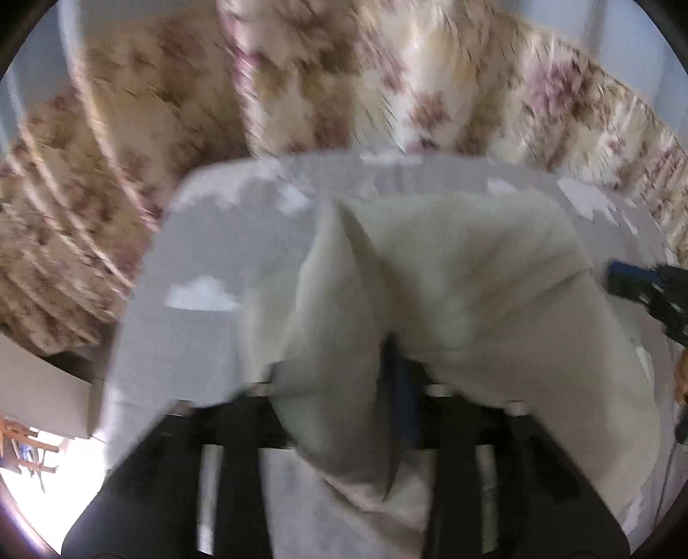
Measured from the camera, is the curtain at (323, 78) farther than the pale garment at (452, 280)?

Yes

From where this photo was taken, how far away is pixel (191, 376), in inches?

6.7 inches

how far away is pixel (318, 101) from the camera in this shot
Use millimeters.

326 millimeters

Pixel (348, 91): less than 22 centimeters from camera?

No

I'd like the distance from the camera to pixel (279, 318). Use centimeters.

19.6 centimeters

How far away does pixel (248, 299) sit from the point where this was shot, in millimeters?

206 millimeters

